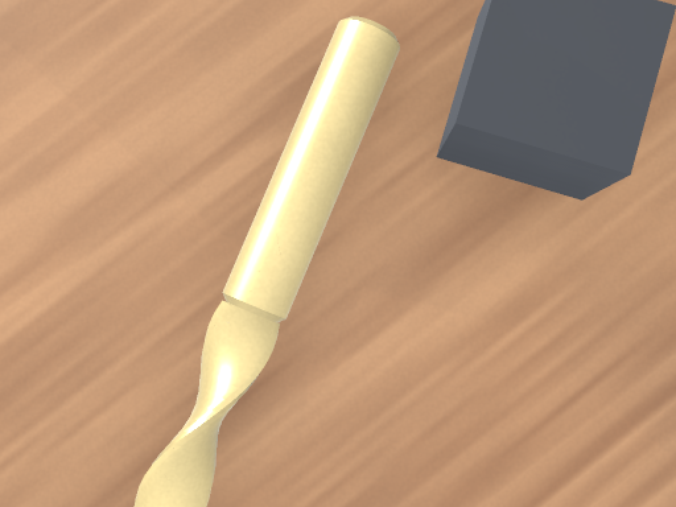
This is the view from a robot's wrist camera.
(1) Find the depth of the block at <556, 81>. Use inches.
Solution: 5.8
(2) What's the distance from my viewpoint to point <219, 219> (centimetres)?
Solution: 17.6
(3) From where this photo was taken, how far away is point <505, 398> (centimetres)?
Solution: 17.3
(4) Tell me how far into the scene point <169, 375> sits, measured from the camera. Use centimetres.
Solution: 17.4
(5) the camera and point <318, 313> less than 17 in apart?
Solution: yes
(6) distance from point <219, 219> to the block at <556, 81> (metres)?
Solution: 0.069
